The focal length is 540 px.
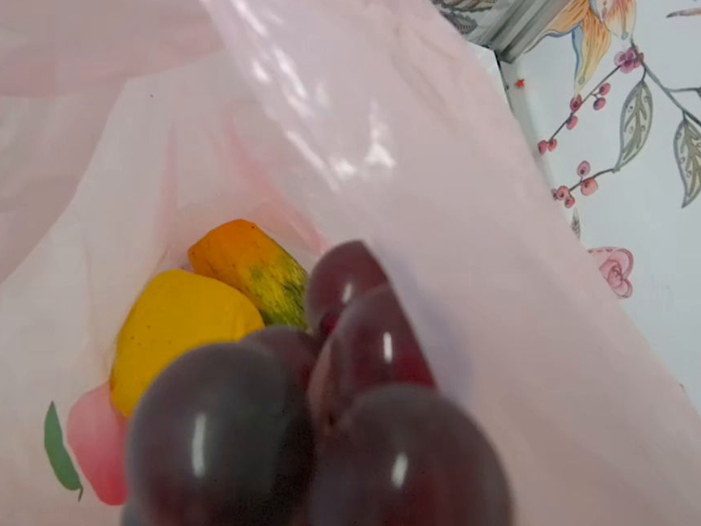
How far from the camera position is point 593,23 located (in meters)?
0.534

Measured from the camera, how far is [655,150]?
1.525 feet

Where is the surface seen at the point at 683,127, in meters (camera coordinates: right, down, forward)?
(0.269, -0.104, 0.446)

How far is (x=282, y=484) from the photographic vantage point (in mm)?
74

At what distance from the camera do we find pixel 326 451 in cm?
7.5

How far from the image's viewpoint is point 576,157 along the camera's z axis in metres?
0.535

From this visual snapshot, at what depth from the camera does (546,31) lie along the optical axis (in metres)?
0.584

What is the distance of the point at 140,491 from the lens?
0.073 meters

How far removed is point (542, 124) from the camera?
1.900ft

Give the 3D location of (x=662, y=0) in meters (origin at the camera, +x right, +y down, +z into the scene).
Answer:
(0.274, -0.217, 0.471)

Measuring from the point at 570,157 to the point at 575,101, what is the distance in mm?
54

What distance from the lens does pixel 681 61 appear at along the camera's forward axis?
0.451 meters

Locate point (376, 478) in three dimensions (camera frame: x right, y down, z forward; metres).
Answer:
(0.003, 0.023, 0.068)
